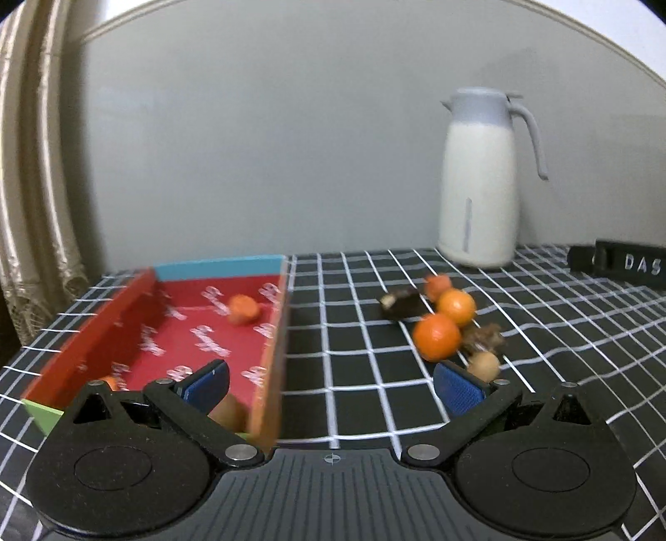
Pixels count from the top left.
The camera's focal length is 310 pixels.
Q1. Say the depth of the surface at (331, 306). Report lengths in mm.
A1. 341 mm

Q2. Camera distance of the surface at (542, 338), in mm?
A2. 252 mm

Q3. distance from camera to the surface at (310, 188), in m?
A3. 0.496 m

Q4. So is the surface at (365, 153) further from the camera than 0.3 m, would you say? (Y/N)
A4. Y

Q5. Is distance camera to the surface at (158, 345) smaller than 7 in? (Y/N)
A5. N

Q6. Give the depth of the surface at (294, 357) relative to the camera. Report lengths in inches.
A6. 10.2 in

